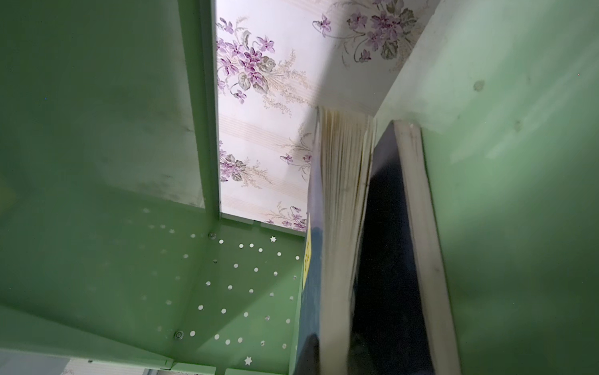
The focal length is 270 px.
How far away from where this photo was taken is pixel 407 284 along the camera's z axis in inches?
4.06

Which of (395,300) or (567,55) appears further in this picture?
(395,300)

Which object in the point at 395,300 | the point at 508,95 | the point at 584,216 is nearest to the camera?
the point at 584,216

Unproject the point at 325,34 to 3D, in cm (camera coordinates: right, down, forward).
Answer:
(3.8, -19.7, 37.8)

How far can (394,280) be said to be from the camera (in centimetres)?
11.3

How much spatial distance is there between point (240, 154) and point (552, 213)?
0.53 meters

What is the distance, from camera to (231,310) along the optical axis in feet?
1.25

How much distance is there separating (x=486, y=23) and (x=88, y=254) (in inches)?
7.64

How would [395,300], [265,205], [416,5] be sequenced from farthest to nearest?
[265,205], [416,5], [395,300]

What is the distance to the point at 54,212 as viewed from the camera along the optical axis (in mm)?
102

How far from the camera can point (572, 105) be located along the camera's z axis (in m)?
0.07

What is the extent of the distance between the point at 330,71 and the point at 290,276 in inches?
11.80

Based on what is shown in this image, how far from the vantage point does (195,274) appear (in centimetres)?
39.3

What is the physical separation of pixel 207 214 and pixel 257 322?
6.19 inches

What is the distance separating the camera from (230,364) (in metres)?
0.35

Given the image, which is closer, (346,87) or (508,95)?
(508,95)

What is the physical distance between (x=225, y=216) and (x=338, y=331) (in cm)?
39.2

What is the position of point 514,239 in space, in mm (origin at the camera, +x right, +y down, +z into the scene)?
(66, 15, 75)

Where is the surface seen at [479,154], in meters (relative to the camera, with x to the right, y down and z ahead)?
(0.068, -0.011, 0.095)

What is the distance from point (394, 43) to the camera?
1.180 feet

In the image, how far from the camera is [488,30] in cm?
10.5

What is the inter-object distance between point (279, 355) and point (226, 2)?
17.51 inches

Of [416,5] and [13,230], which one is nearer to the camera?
[13,230]
